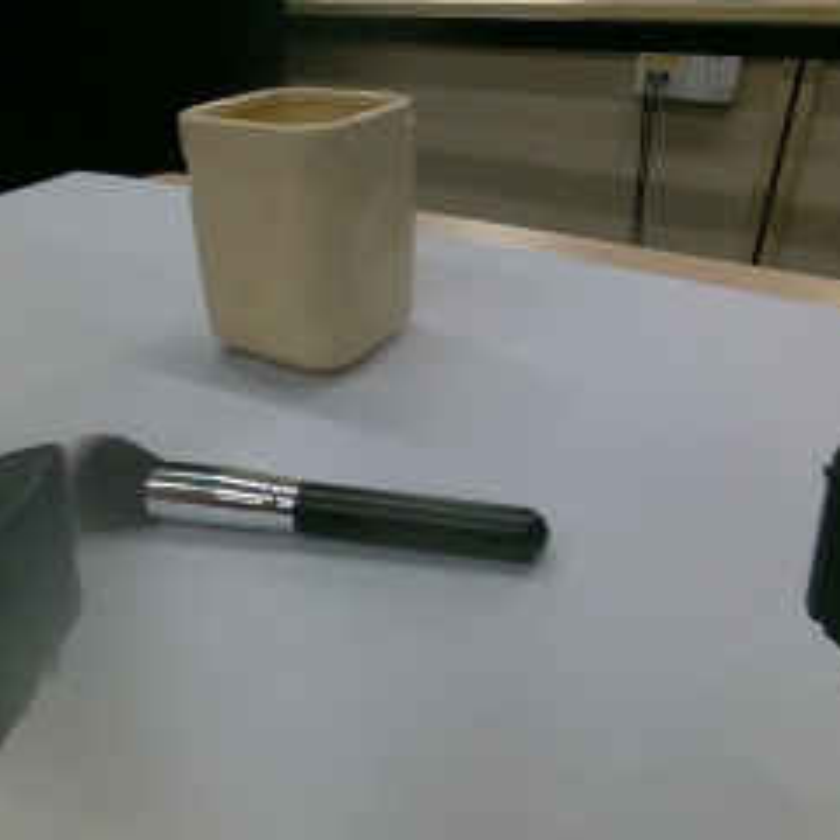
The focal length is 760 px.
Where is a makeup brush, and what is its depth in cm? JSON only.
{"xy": [134, 488], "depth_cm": 25.5}
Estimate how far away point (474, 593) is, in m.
0.231
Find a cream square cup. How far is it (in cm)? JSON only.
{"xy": [299, 152], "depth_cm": 29.0}
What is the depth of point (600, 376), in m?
0.338
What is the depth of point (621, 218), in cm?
148.9
